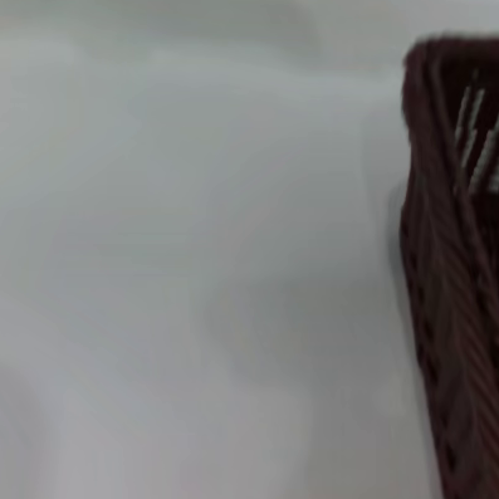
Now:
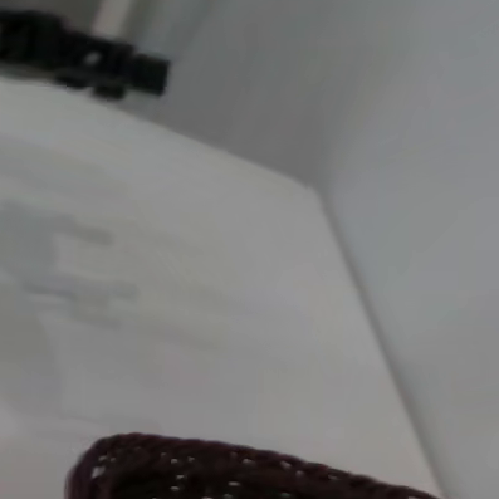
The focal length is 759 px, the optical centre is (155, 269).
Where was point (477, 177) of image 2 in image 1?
out of view
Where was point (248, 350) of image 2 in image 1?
[495, 24]
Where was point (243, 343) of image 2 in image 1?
[490, 19]
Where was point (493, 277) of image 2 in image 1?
out of view
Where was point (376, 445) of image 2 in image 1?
out of view
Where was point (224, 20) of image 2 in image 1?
out of view
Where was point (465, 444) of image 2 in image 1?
out of view
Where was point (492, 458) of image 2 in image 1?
out of view
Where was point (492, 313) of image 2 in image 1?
out of view
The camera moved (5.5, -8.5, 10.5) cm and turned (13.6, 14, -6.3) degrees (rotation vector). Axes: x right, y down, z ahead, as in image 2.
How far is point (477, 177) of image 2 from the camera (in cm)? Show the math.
Same point in image 1: out of view, so can't triangulate
Depth by eye ≈ 68.6 cm
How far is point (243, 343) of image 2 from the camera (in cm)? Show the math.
Same point in image 1: (490, 19)
Lens distortion: small
Corrected for the turn = (490, 19) rotated by (-13.6, -14, 6.3) degrees = (290, 243)
Disparity in y = 243 − 343 = -100 px
Pixels from centre = 243 − 269 = -26 px
Depth = (focal length × move down − pixels from centre × move ahead) / disparity = (759 × (-8.5) − (-26) × 10.5) / (-100) = (-6451.5 − (-273)) / (-100) = -6178.5 / (-100) = 61.8 cm
